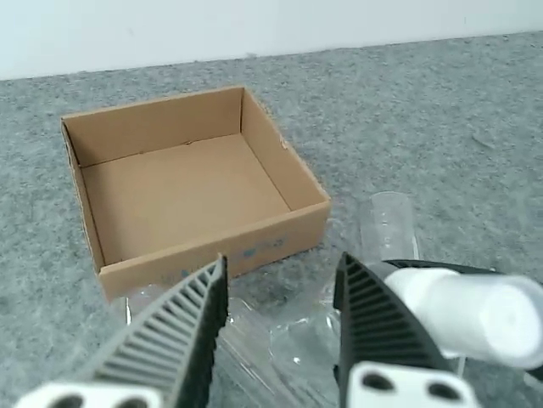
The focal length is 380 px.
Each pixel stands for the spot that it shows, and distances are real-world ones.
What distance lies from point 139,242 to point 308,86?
0.31 meters

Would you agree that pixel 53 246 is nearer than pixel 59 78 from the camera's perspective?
Yes

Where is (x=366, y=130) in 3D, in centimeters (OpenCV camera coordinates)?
(12.0, -9.5, 47.6)

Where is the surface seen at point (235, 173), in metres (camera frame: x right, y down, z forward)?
(-0.038, -0.036, 0.416)

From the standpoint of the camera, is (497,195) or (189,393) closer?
(189,393)

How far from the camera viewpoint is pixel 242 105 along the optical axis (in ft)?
1.42

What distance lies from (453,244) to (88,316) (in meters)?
0.34

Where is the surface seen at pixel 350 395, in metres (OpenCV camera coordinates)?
(0.015, 0.034, 0.070)

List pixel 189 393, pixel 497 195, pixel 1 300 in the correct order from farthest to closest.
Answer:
pixel 497 195
pixel 1 300
pixel 189 393

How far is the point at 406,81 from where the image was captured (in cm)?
54.0

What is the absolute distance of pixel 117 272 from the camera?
0.27 m

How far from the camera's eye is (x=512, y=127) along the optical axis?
50.6 centimetres

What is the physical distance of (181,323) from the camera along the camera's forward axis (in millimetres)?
96

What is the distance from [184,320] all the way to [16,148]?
41.0cm

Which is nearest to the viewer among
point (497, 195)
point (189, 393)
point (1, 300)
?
point (189, 393)

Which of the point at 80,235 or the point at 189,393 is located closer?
the point at 189,393

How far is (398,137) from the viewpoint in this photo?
1.545 ft

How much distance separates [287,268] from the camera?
1.151ft

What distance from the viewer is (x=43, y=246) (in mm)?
338

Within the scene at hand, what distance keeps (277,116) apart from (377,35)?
0.27 meters

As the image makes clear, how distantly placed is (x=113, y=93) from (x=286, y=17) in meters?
0.27

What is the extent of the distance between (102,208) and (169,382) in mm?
334

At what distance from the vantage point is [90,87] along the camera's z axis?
1.612ft
